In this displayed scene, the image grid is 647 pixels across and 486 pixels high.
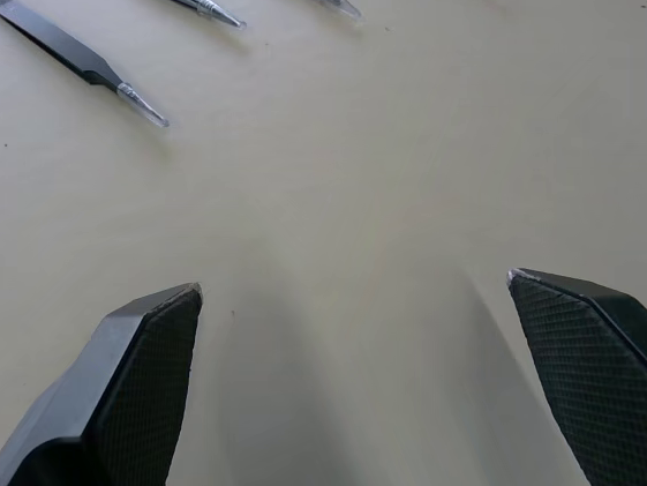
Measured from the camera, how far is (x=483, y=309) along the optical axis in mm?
113

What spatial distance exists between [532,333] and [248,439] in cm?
6.2

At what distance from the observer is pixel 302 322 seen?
0.11 metres

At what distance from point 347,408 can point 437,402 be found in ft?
0.08

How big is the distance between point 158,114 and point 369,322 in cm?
9.5

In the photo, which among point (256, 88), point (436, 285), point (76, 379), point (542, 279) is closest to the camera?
point (76, 379)

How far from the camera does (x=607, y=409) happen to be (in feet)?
0.22

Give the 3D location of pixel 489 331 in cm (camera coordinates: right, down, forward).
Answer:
(4.1, 2.2, 11.2)

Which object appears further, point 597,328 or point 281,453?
point 281,453

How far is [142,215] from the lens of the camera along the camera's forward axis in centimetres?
12.0

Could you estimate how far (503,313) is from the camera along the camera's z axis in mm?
117

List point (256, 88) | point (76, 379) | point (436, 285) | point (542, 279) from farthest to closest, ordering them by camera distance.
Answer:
point (256, 88) > point (436, 285) > point (542, 279) > point (76, 379)

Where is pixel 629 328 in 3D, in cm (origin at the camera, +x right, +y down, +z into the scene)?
(4.4, 1.2, 6.5)

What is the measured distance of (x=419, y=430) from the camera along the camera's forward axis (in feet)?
0.35

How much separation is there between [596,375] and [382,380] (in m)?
0.04

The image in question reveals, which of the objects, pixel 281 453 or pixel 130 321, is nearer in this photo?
pixel 130 321

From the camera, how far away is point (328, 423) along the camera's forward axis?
9.6 cm

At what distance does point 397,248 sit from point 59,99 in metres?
0.11

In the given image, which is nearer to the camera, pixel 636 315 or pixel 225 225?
pixel 636 315

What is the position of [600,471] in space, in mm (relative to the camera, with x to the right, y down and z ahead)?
(42, 35, 68)

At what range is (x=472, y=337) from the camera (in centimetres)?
11.1

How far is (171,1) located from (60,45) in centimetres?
4.6

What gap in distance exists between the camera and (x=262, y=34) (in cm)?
16.7
